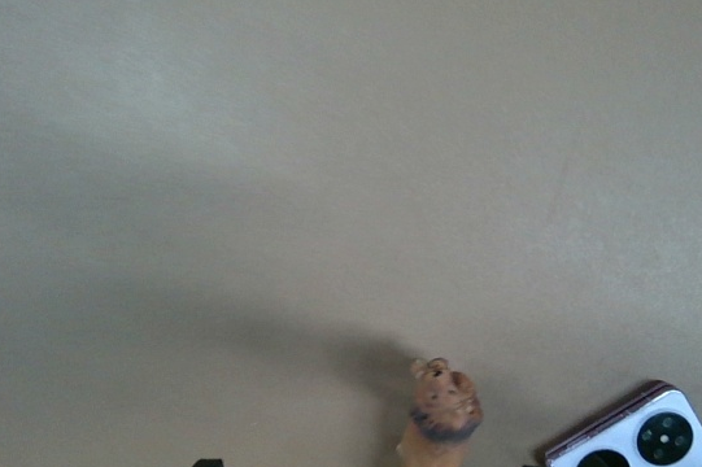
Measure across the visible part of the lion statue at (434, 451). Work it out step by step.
True span ~ 3.3 cm
Edges: (398, 445), (463, 457)
Span in pixels = sqrt((463 - 398)**2 + (457 - 445)**2) = 66 px
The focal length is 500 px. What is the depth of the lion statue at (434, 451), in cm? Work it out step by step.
Distance = focal length * true span / span in pixels = 500 * 3.3 / 66 = 25.0 cm
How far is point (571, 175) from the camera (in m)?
0.270
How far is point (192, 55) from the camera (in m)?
0.259
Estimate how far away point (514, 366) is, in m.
0.286
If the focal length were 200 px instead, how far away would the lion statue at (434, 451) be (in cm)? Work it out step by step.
Distance = focal length * true span / span in pixels = 200 * 3.3 / 66 = 10.0 cm
